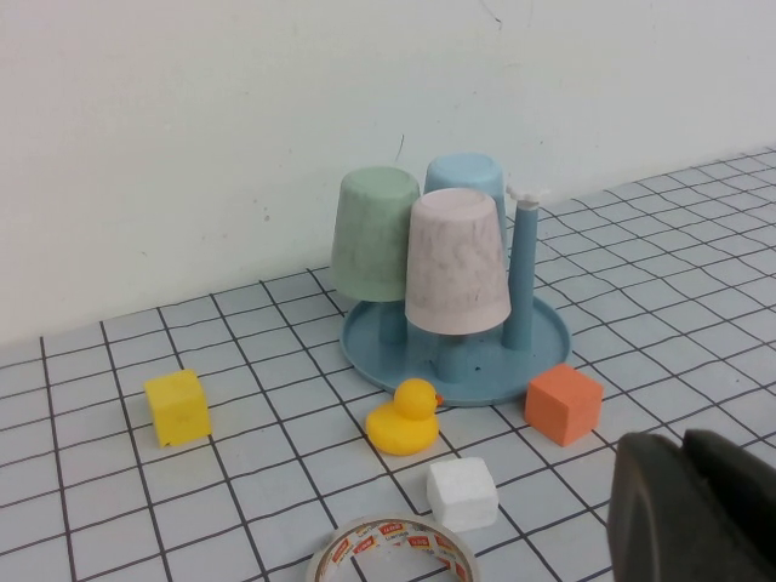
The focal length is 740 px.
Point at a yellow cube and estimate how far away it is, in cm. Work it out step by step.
Pixel: (176, 394)
Opposite edges: (170, 374), (187, 441)
Size in the image = sqrt((187 - 170)^2 + (441 - 374)^2) = 69 px
Physical size ≈ 4.8 cm
Depth = focal length * physical size / size in the image = 740 * 4.8 / 69 = 51.5 cm
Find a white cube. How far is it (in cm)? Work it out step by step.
Pixel: (462, 494)
Opposite edges: (455, 460), (469, 529)
Size in the image = sqrt((469 - 455)^2 + (529 - 460)^2) = 70 px
Physical size ≈ 4.0 cm
Depth = focal length * physical size / size in the image = 740 * 4.0 / 70 = 42.3 cm
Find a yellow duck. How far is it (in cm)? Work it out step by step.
Pixel: (403, 427)
Opposite edges: (380, 449), (436, 394)
Size in the image = sqrt((436 - 380)^2 + (449 - 394)^2) = 78 px
Physical size ≈ 5.3 cm
Depth = focal length * physical size / size in the image = 740 * 5.3 / 78 = 50.3 cm
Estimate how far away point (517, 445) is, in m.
0.506
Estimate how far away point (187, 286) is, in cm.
68.8
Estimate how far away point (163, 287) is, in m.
0.677
